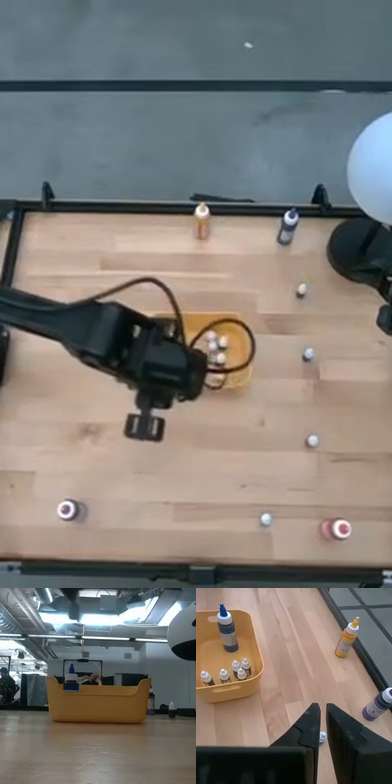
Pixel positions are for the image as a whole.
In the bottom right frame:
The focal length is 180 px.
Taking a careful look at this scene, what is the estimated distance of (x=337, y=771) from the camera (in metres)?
0.08

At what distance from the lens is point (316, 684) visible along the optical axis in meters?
0.43

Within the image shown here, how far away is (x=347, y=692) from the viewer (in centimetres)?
42.4

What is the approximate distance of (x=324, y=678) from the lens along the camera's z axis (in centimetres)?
44.0

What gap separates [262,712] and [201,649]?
22.3 centimetres

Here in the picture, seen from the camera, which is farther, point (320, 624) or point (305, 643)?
point (320, 624)

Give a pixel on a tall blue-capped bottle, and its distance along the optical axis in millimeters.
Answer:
(228, 632), 396 millimeters

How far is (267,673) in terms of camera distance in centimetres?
42.7

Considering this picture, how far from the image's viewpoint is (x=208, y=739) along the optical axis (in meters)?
0.33

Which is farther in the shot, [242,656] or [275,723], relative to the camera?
[242,656]

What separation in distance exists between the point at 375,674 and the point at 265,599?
42.6 centimetres

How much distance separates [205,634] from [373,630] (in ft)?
6.26

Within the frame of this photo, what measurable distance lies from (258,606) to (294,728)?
57.3 cm

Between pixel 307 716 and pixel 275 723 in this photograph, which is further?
pixel 275 723

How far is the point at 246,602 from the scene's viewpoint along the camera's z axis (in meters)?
0.57

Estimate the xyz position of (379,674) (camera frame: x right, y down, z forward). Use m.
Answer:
(0.223, -0.030, 0.447)

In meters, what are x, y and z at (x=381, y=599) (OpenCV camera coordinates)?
(1.195, -1.180, 2.337)

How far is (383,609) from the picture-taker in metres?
2.19
